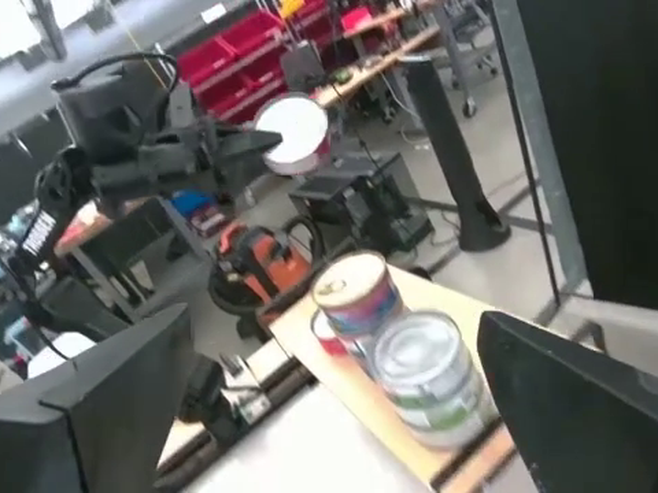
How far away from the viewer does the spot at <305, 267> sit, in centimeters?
Roughly 242 cm from the viewpoint.
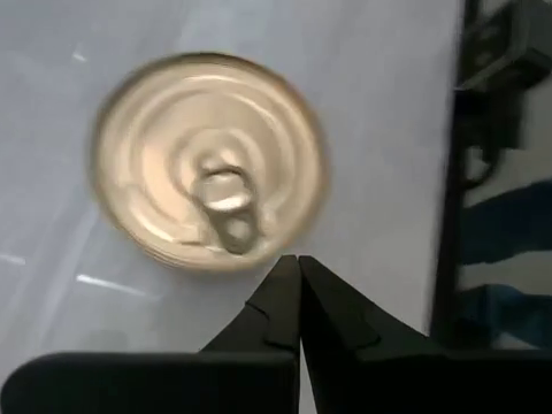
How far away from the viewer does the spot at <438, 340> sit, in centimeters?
Roughly 18 cm from the viewpoint.
